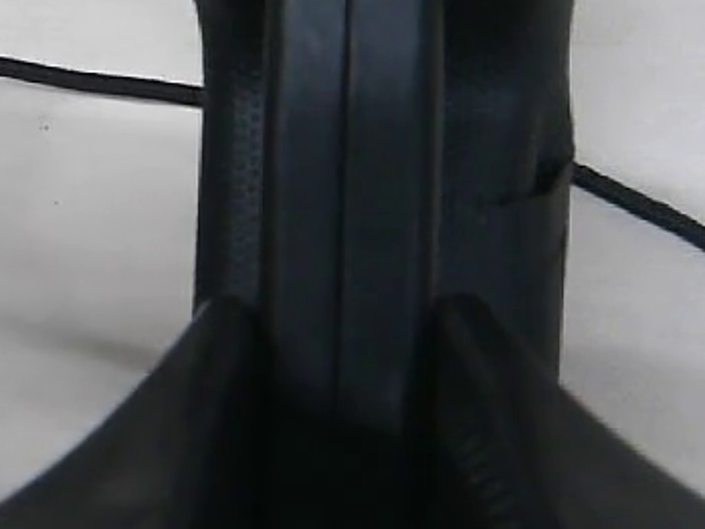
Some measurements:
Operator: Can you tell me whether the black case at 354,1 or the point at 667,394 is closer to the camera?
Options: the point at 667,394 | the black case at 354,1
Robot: the black case at 354,1
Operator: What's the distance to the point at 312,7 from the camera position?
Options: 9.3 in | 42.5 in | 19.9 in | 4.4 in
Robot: 4.4 in
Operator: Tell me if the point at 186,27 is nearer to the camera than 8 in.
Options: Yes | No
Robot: No
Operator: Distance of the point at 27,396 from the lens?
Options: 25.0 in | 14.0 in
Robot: 14.0 in
